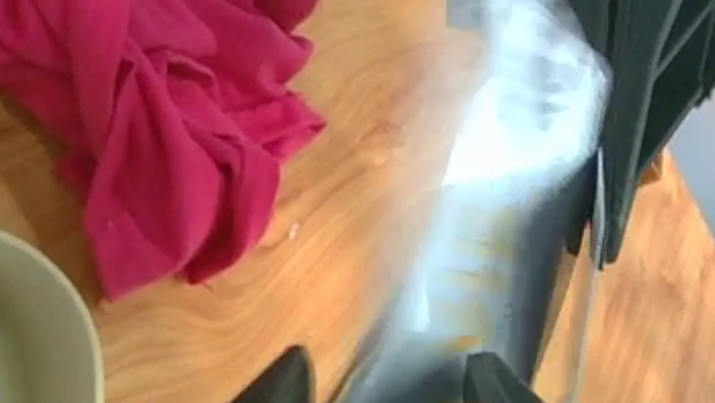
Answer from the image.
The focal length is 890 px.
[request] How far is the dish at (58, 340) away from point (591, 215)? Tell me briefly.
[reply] About 156 millimeters.
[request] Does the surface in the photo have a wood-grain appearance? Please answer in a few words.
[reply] Yes, it does.
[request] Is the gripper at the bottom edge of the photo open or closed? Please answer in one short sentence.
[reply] The gripper appears to be open.
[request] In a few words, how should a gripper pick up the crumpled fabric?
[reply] Pinch a raised fold and lift gently.
